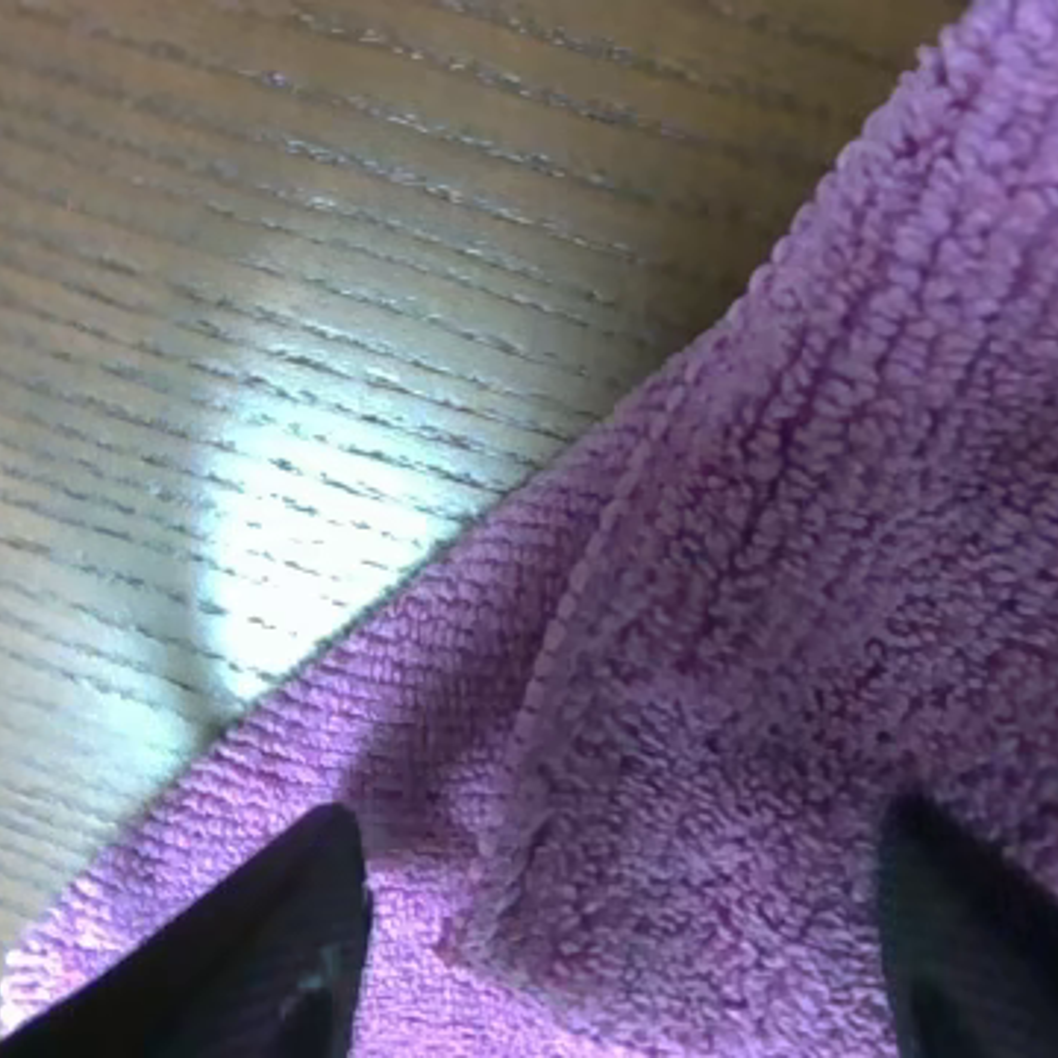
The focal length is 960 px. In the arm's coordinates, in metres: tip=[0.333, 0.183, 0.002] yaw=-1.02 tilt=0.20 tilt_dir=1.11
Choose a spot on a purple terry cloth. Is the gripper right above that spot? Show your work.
Purple terry cloth: pixel (1056, 533)
Spot straight below the gripper: (611, 834)
Error right in the picture ≈ 0.040 m
Error up in the picture ≈ 0.035 m
Picture right, in the arm's axes = (cos(yaw), sin(yaw)) = (cos(-1.02), sin(-1.02)) = (0.523, -0.852)
Picture up, in the arm's axes = (-sin(yaw), cos(yaw)) = (0.852, 0.523)
Move = error right · picture right + error up · picture up = 0.040 · (0.523, -0.852) + 0.035 · (0.852, 0.523) = (0.051, -0.016) m
New position = tip + move = (0.333, 0.183) + (0.051, -0.016) = (0.384, 0.167) m
Length of the move = √(0.051² + (-0.016)²) = 0.053 m
Lined up (within 0.02 m)? 0.053 ≥ 0.02, so no
